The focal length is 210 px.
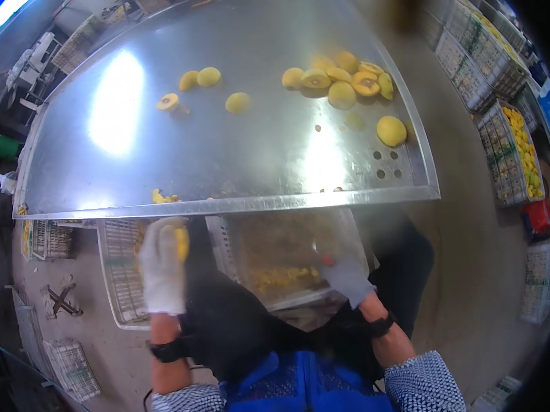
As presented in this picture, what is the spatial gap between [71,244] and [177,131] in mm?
1342

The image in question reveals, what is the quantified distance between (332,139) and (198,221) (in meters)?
0.384

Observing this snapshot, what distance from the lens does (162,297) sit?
0.251 metres

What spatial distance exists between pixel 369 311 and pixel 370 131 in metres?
0.355

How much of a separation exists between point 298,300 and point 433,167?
0.417m

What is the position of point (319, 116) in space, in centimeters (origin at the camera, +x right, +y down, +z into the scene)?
(10.1, -19.3, 42.0)

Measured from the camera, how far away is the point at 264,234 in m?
0.720

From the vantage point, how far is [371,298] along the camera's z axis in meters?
0.320

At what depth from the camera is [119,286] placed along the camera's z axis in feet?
1.995

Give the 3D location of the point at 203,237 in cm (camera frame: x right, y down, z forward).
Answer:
(-18.1, 8.1, 51.0)

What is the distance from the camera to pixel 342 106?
40.9cm

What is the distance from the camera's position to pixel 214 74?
46.5 centimetres

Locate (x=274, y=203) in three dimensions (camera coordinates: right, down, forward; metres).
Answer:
(0.000, -0.004, 0.341)

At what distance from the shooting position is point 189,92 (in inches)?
19.33

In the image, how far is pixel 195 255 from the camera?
479 mm

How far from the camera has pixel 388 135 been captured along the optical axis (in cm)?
36.3
